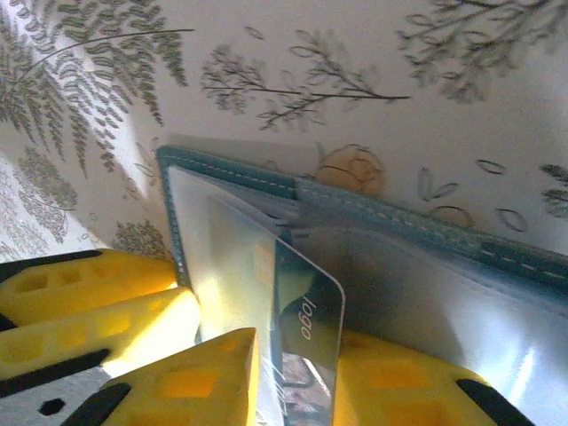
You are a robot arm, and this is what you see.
Compute the depth of pixel (x=51, y=326) in camera coordinates. Reply in plain English.
Answer: About 0.105 m from the camera.
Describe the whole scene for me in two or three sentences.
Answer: Yellow gripper fingers with black parts are around a clear plastic sleeve or card that has the word "logo" printed on it. It belongs to a clear holder with a stitched blue-green border, lying on a pale surface printed with ferns and other plant drawings. A second pair of yellow fingers is visible at the left, near the holder's edge.
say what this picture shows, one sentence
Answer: Yellow gripper fingers are handling a clear piece marked "logo" at a transparent, blue-green-edged holder on a botanical-print surface.
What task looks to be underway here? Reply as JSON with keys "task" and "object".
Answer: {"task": "handling a card or clear flap at a plastic holder, possibly inserting or removing it", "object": "clear plastic holder with stitched blue-green trim"}
How big is the depth gap between pixel (x=85, y=24) and pixel (x=219, y=343)? Reply in plain English.
Answer: About 0.040 m.
Which sits further from the lens, pixel (x=63, y=85) or pixel (x=239, y=74)? Reply in plain English.
Answer: Pixel (x=63, y=85), by depth.
So how far away from us is the holder at (x=426, y=232) in this picture? Reply in plain English.
Answer: It's roughly 0.076 m from the lens.
